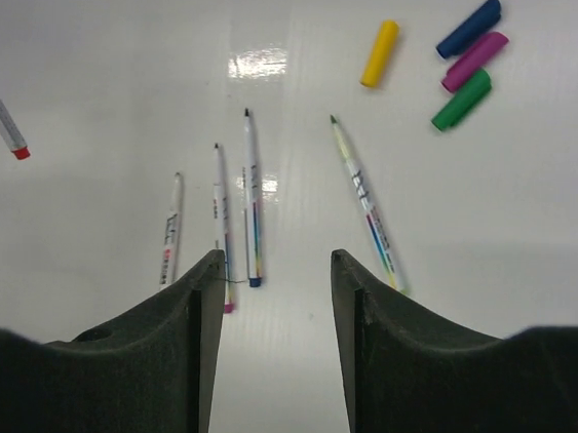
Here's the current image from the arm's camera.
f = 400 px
**When the wrist drifts left in the image from above the green cap at (475, 89), is it going away from or toward the yellow cap at (387, 36)?**
toward

**When adding a border on one side to centre the green cap at (475, 89), which side is left without a border, left or right?**
left

**Would the red cap at (22, 153) have to move leftward in the image to sit directly above or below the yellow cap at (387, 36)?**
no

**If someone slid the red cap at (22, 153) farther out on the gripper's same side, would it move right or left as seen by the camera?**
left

